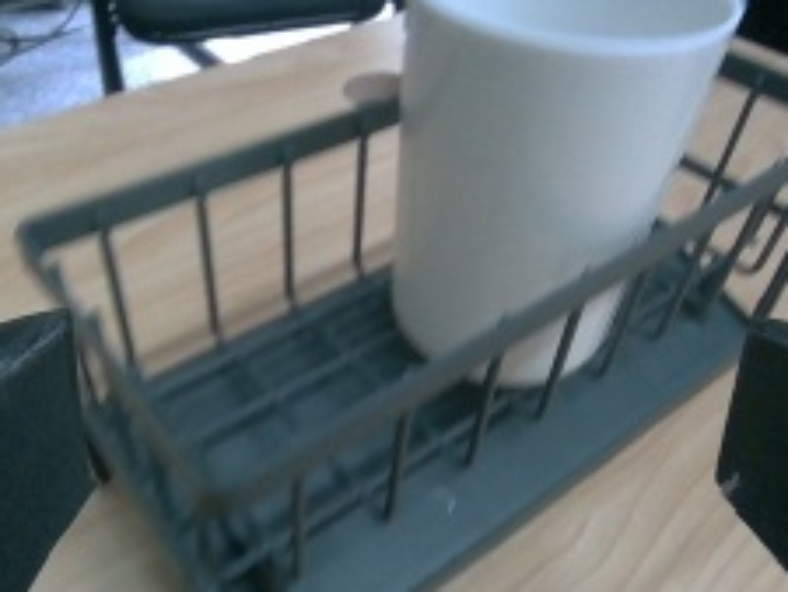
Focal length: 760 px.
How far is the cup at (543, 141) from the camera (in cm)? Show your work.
Real span ≈ 6.4 cm
Edge pixels: (402, 136), (682, 146)
Apparent span = sqrt((682 - 402)^2 + (146 - 136)^2) = 280 px
Distance = focal length * real span / apparent span = 760 * 6.4 / 280 = 17.4 cm
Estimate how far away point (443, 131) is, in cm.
17.3
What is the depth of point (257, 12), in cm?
99.4
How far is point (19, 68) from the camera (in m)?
1.761
